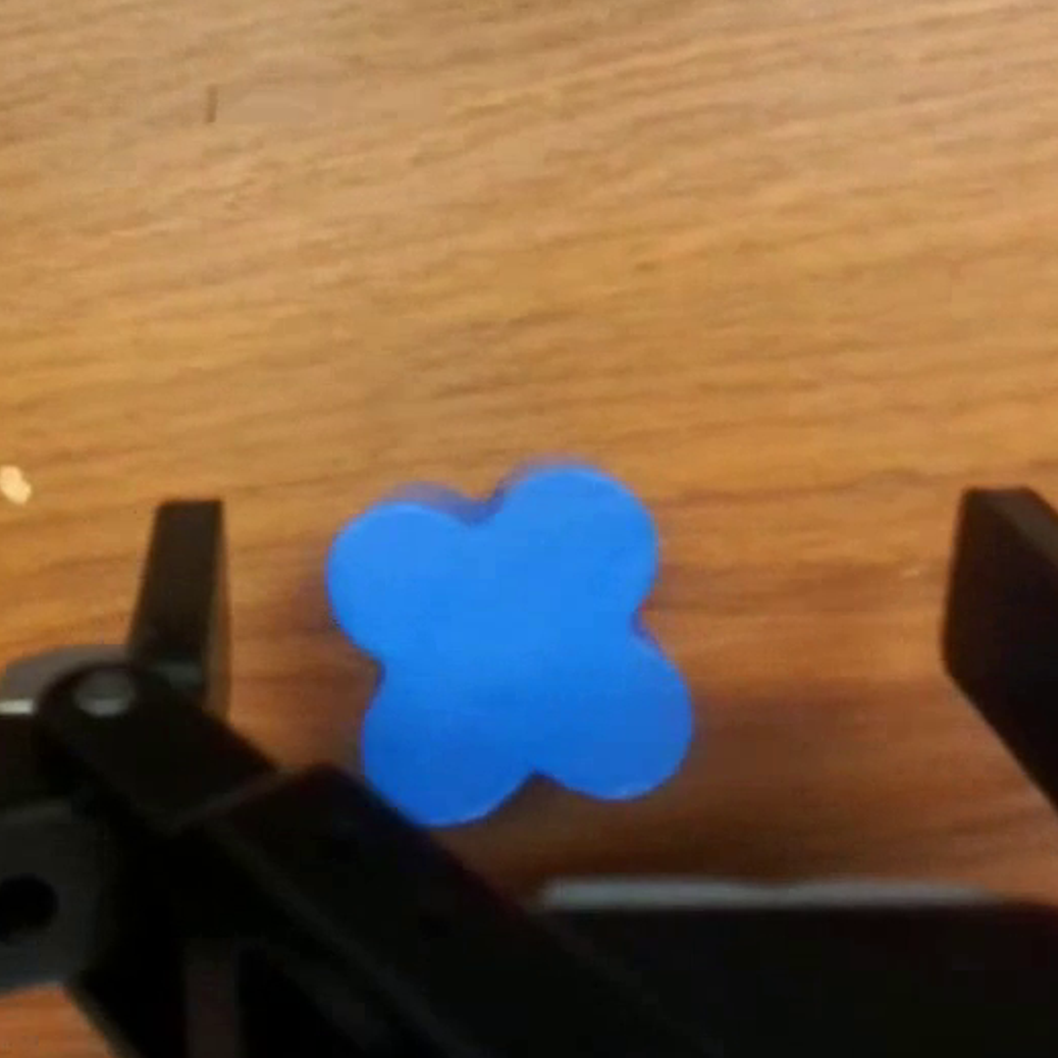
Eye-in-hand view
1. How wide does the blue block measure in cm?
roughly 3.0 cm
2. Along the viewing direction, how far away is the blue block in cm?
Maybe 16.8 cm.
